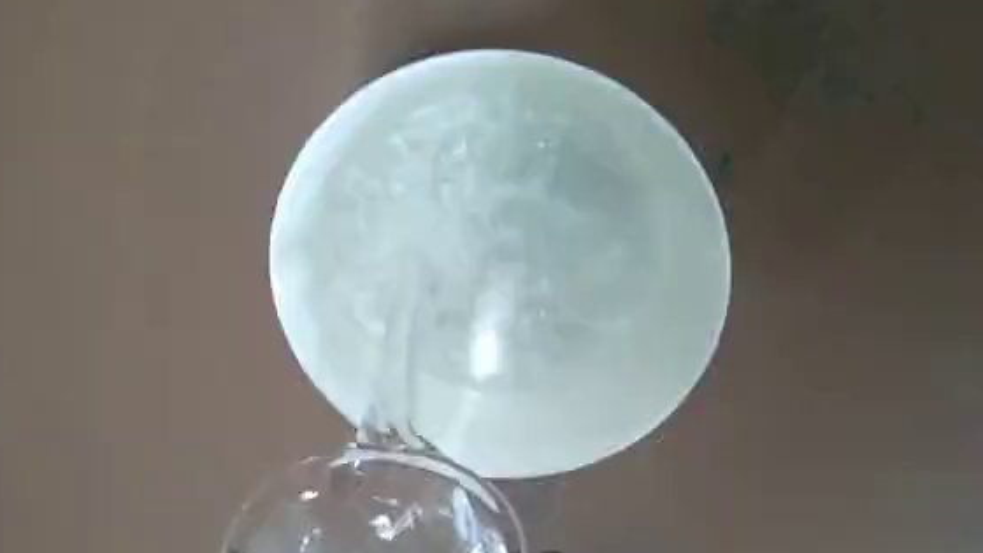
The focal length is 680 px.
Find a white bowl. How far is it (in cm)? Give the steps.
Pixel: (504, 174)
Endpoints: (290, 173), (715, 344)
Apparent span = √((715 − 290)² + (344 − 173)²) = 458 px
Real span ≈ 11.6 cm
Distance = focal length × real span / apparent span = 680 × 11.6 / 458 = 17.2 cm
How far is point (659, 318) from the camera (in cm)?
18.2
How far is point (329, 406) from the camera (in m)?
0.261
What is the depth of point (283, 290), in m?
0.191
